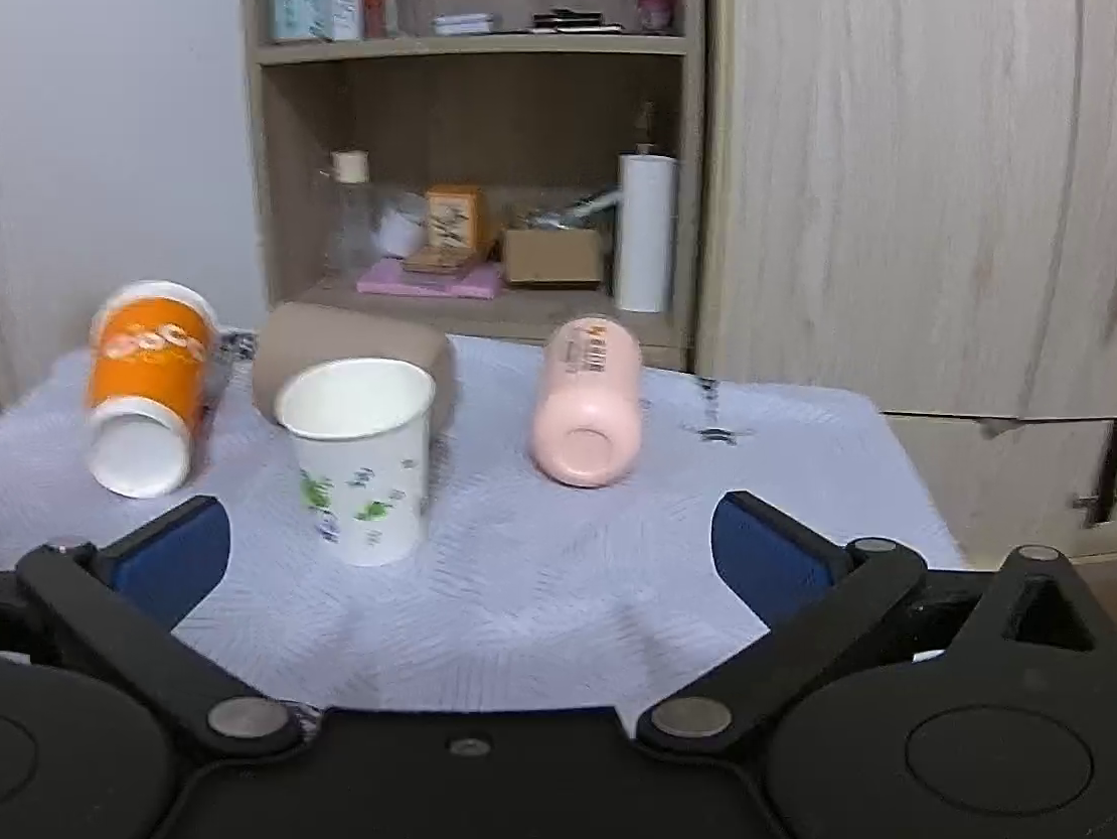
Which is wider when you consider the real objects, the pink bottle or the orange paper cup?
1. the orange paper cup 2. the pink bottle
Answer: 1
So in this shot, is the orange paper cup right or left of the pink bottle?
1. right 2. left
Answer: 2
Toward which side of the frame must the orange paper cup be moved to get to the pale patterned cloth at <540, 591>? Pick left or right.
1. left 2. right
Answer: 2
Up or down in the image: which way must the pale patterned cloth at <540, 591> move to reach the pink bottle?
1. up 2. down
Answer: 1
For the orange paper cup to reach the pale patterned cloth at <540, 591>, which vertical direction in the image does it need to move?
1. up 2. down
Answer: 2
